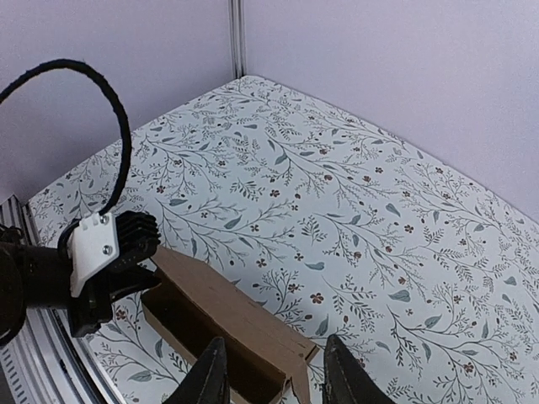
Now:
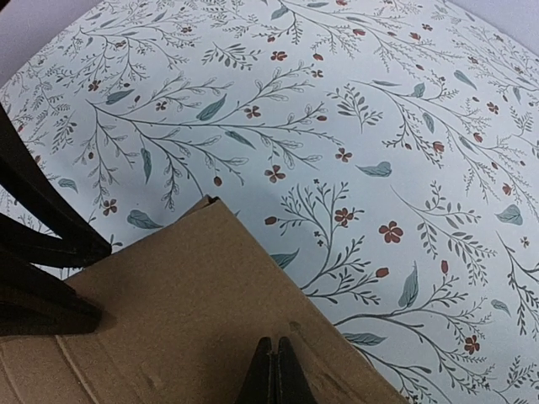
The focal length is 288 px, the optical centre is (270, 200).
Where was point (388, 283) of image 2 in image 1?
[311, 322]
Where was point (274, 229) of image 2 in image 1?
[256, 289]
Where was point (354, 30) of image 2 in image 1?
[325, 176]
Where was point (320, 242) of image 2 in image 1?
[278, 298]
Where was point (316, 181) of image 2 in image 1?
[281, 269]
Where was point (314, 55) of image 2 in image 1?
[295, 195]
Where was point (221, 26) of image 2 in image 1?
[243, 165]
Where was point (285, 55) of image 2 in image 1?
[279, 193]
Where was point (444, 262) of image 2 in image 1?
[346, 316]
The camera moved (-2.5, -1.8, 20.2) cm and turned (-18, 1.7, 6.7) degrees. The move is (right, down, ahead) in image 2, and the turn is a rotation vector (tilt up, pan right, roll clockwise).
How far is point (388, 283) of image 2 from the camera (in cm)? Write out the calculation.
Same point in image 1: (311, 322)
Lens distortion: too large to triangulate
Estimated depth ≈ 17.3 cm
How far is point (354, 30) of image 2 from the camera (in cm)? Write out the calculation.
Same point in image 1: (325, 176)
Lens distortion: too large to triangulate
Estimated depth ≈ 28.0 cm
